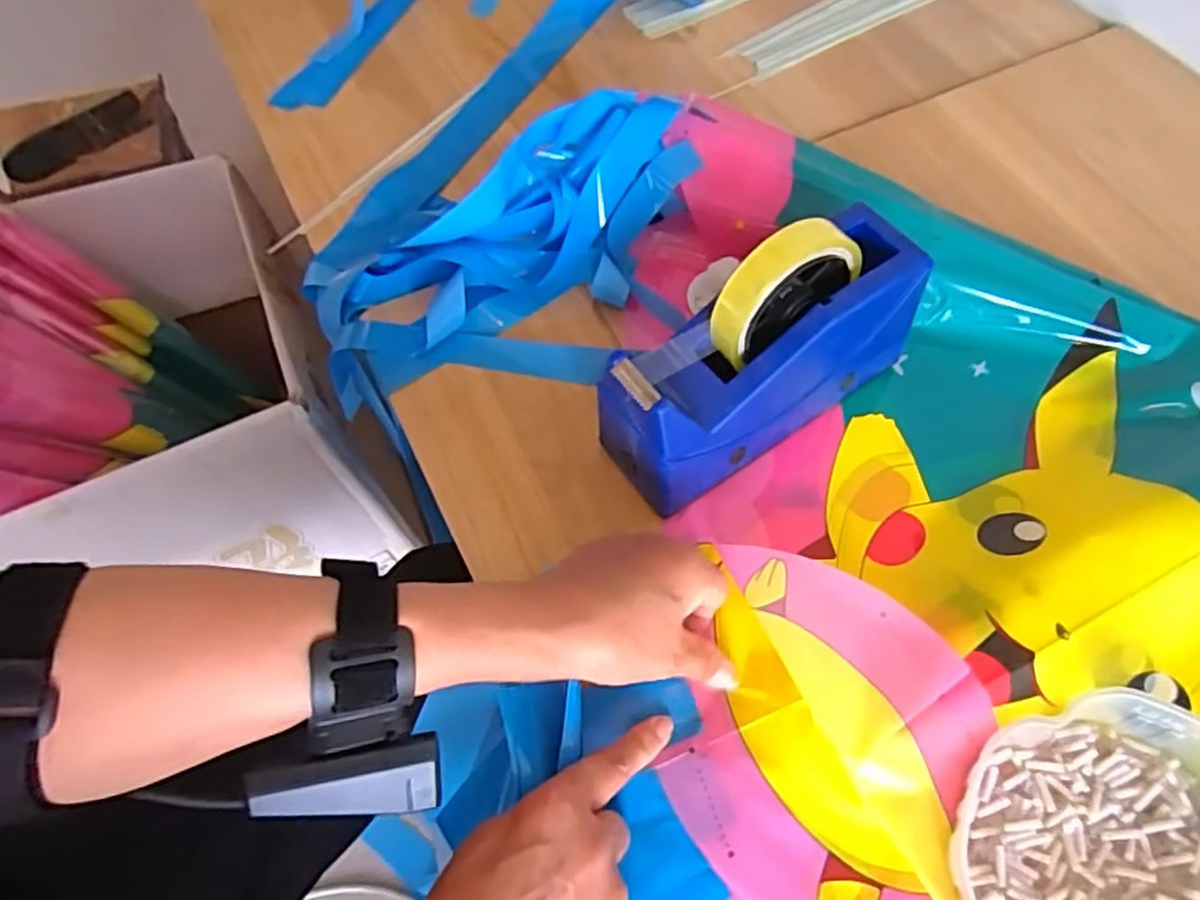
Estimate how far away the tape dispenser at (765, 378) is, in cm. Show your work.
Opposite edges: (620, 468), (907, 239)
True size ≈ 21.3 cm
Size in pixels = sqrt((907 - 620)^2 + (468 - 239)^2) = 367 px
Focal length ≈ 700 px
Distance from the camera = focal length * true size / size in pixels = 700 * 21.3 / 367 = 40.6 cm
